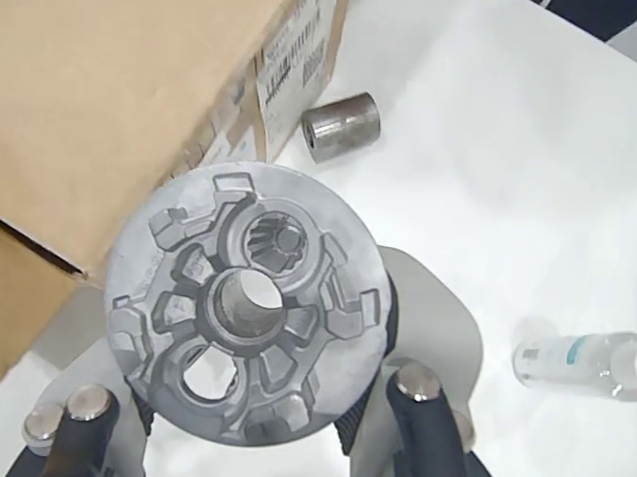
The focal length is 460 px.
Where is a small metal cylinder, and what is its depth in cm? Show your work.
Position in the image: (339, 130)
Opposite edges: (304, 139), (380, 114)
Size in pixels = √((380 - 304)² + (139 - 114)²) = 80 px
Real size ≈ 5.9 cm
Depth = focal length · real size / size in pixels = 460 · 5.9 / 80 = 33.9 cm
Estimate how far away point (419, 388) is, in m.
0.08
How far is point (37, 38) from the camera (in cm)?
18.6
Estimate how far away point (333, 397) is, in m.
0.09
